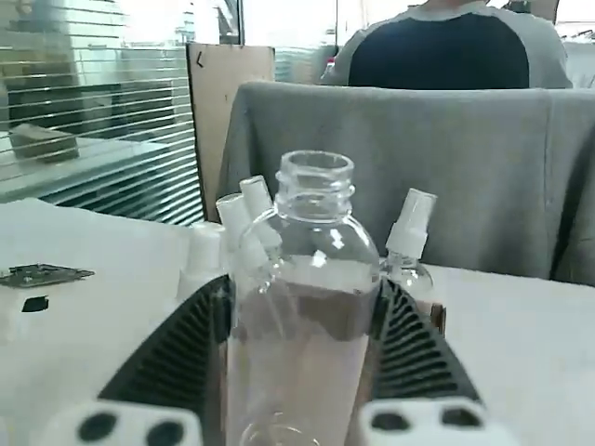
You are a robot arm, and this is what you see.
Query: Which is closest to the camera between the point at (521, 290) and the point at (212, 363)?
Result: the point at (212, 363)
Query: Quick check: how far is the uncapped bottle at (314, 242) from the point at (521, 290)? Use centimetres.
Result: 38.4 centimeters
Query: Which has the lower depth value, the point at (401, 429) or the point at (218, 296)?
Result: the point at (401, 429)
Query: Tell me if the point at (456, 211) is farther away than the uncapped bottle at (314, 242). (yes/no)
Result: yes
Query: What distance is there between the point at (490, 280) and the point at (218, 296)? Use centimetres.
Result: 39.3 centimeters
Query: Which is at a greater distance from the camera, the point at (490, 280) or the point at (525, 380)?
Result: the point at (490, 280)
